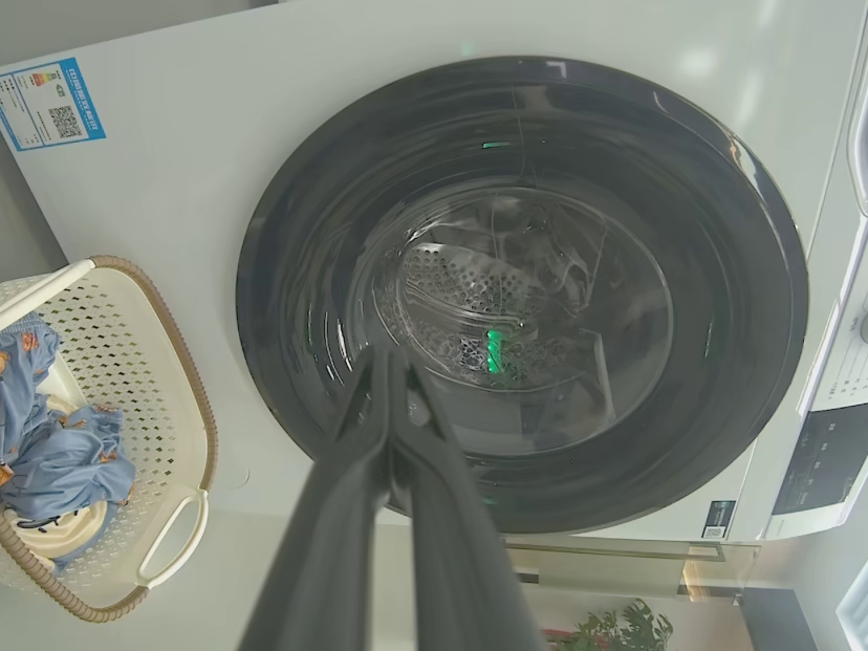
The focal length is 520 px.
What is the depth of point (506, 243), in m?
0.504
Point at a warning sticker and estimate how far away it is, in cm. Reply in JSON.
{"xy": [39, 95], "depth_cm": 45.2}
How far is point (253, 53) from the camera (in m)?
0.408
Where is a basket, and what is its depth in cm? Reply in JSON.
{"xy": [123, 366], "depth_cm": 56.2}
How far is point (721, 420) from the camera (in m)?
0.468
